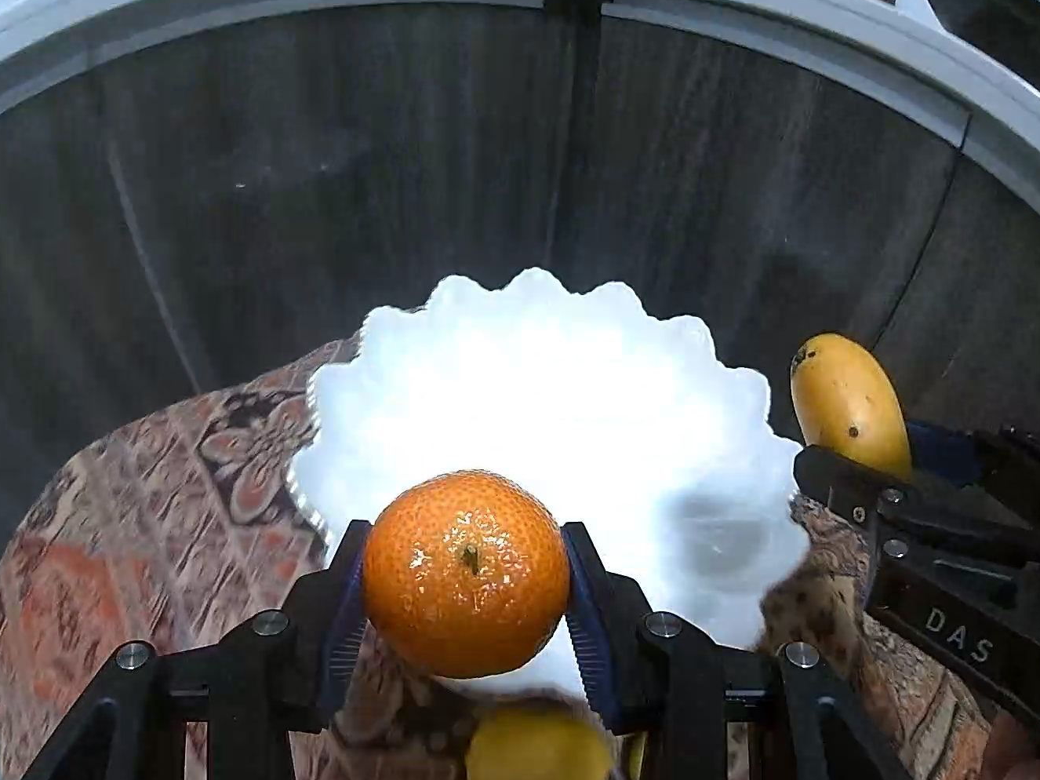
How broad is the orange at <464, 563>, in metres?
0.044 m.
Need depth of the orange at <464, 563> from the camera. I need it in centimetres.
9.0 cm.
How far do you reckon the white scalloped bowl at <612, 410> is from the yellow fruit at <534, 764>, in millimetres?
236 mm.
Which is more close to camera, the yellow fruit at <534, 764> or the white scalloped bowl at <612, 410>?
The yellow fruit.
